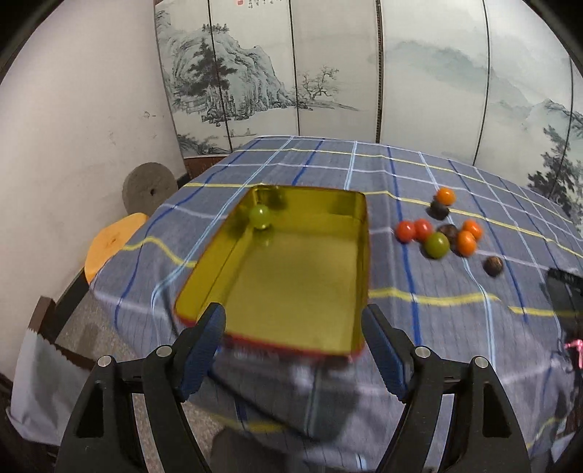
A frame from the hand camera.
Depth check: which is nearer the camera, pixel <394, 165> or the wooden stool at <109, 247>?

pixel <394, 165>

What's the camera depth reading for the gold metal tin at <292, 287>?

25.8 cm

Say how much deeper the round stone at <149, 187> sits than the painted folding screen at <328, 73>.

50.4 cm

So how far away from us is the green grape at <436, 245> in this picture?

25.3 cm

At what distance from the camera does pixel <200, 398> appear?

16.8 cm

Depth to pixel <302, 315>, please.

23.1 cm

